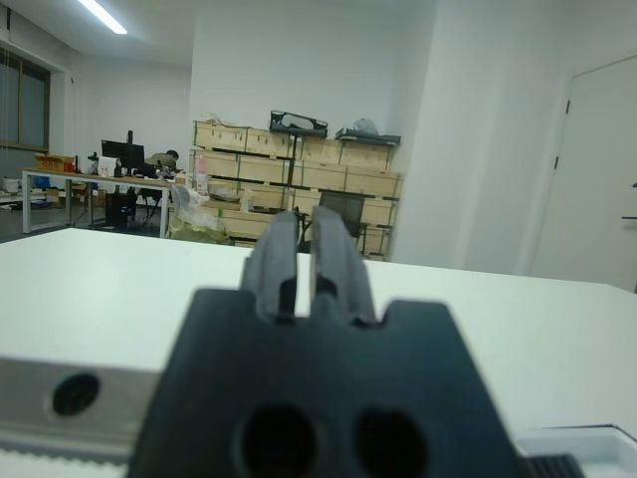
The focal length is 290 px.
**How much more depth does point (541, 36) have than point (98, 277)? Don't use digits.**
Two hundred six centimetres.

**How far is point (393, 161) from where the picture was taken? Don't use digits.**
Two hundred eighty-one centimetres.

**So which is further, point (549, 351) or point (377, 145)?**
Point (377, 145).

